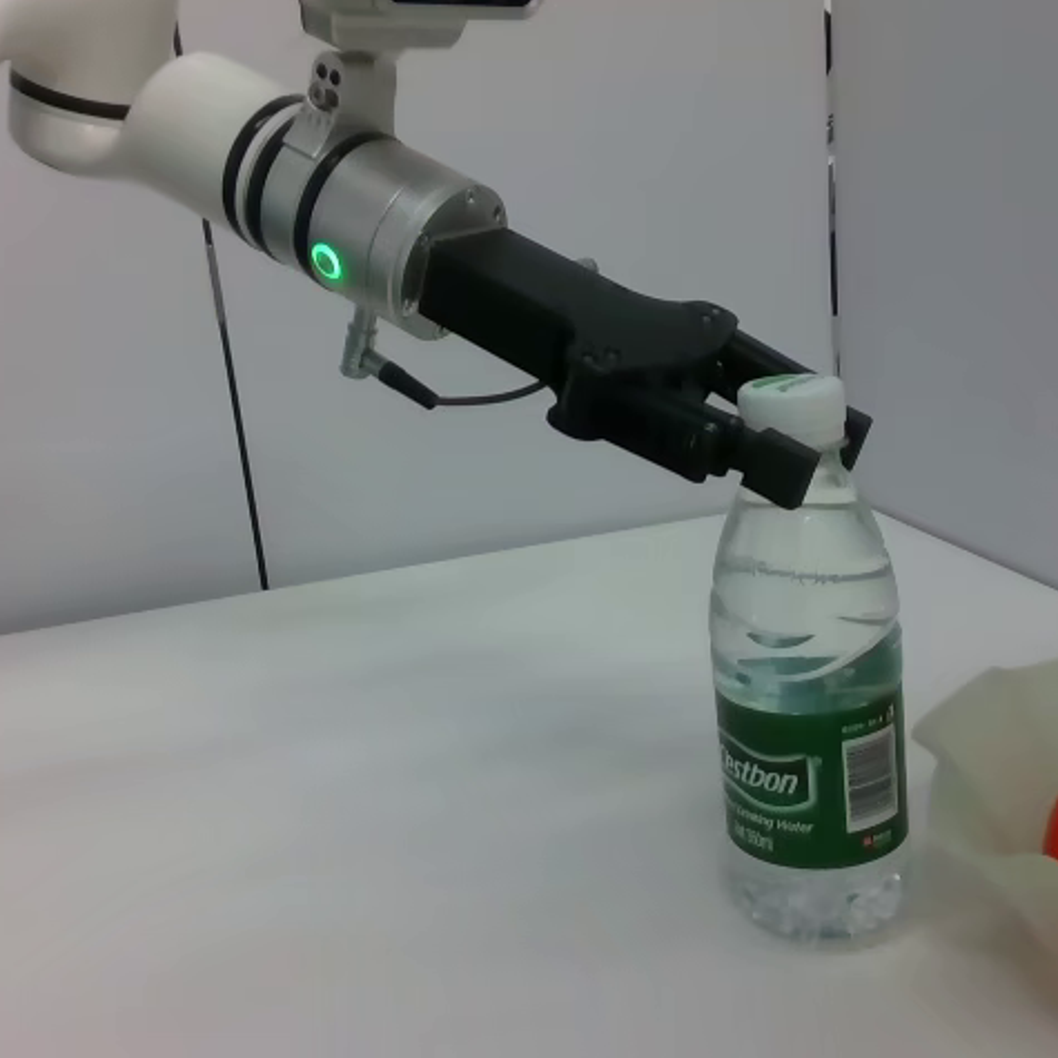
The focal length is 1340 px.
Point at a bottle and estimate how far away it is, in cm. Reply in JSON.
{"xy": [805, 633], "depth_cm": 41.3}
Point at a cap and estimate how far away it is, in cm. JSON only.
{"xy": [805, 406], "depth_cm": 40.3}
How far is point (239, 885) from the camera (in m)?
0.50
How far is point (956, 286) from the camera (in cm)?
77.7
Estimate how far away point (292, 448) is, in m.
0.83
